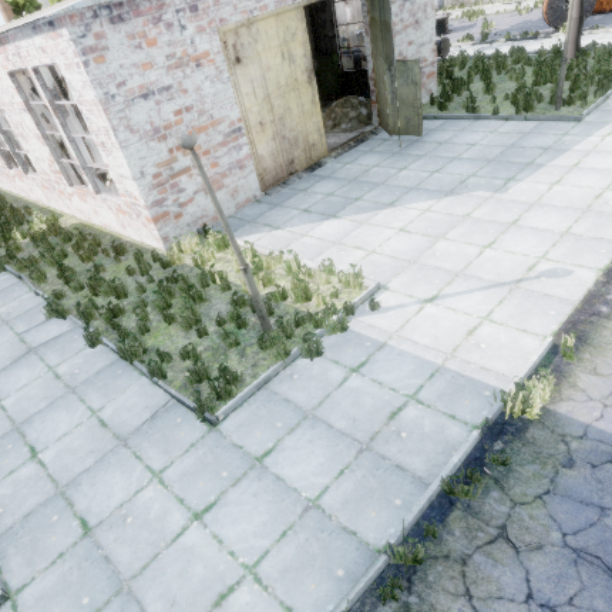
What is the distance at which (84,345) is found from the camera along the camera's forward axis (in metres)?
8.62

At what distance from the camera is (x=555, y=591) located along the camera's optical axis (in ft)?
12.7

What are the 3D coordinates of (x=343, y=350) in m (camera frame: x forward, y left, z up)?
(7.25, -0.60, -0.75)

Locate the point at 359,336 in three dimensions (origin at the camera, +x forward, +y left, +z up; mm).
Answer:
(7458, -875, -536)

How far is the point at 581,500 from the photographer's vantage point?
4.52m

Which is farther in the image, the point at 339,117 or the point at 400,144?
the point at 339,117

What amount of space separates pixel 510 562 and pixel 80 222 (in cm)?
1533

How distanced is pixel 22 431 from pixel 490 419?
7.13m

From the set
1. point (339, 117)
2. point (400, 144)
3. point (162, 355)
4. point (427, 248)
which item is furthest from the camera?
point (339, 117)

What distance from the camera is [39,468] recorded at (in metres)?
6.47

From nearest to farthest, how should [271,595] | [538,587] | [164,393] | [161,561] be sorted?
[538,587] < [271,595] < [161,561] < [164,393]

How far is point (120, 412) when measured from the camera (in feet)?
23.3

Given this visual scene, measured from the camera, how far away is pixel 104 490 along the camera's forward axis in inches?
232

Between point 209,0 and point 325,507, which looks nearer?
point 325,507

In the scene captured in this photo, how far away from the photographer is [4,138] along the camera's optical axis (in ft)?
54.8

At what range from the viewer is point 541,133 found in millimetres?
13052

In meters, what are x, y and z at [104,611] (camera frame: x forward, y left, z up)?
(4.54, 2.15, -3.27)

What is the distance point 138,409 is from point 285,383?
236 centimetres

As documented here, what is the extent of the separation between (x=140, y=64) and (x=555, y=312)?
965cm

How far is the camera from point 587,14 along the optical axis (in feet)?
73.3

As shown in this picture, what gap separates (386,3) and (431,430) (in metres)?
11.6

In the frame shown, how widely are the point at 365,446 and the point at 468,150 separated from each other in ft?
34.0

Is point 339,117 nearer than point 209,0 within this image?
No
